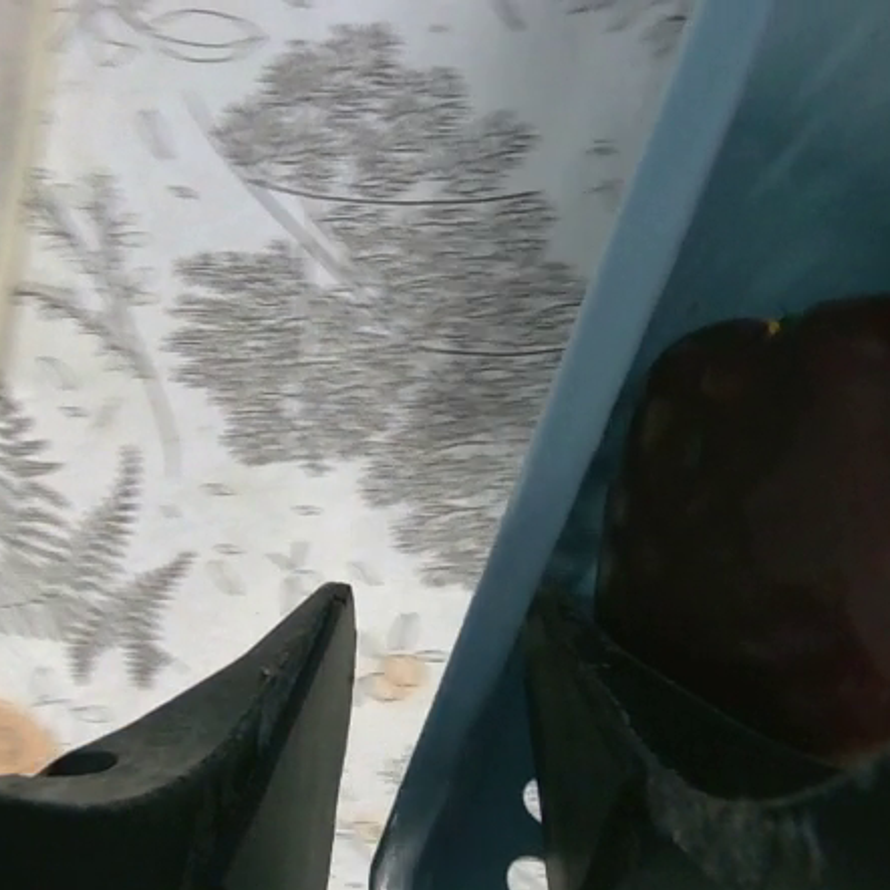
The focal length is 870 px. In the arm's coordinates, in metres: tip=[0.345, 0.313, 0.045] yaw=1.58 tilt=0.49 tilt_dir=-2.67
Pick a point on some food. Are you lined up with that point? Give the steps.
Food: pixel (880, 572)
Where the gripper would land: (481, 501)
Offset right in the image ≈ 0.061 m
Offset up in the image ≈ 0.027 m (measured in the arm's xy plane; from this camera angle, the point appears below the landing spot)
Image right, in the arm's axes = (cos(yaw), sin(yaw)) = (cos(1.58), sin(1.58)) = (-0.009, 1.000)
Image up, in the arm's axes = (-sin(yaw), cos(yaw)) = (-1.000, -0.009)
Move = offset right * image right + offset up * image up = 0.061 * (-0.009, 1.000) + 0.027 * (-1.000, -0.009) = (-0.028, 0.061) m
New position = tip + move = (0.345, 0.313) + (-0.028, 0.061) = (0.317, 0.374) m
Distance to move = sqrt((-0.028)^2 + 0.061^2) = 0.067 m
Lined up (within 0.02 m)? 0.067 >= 0.02, so no
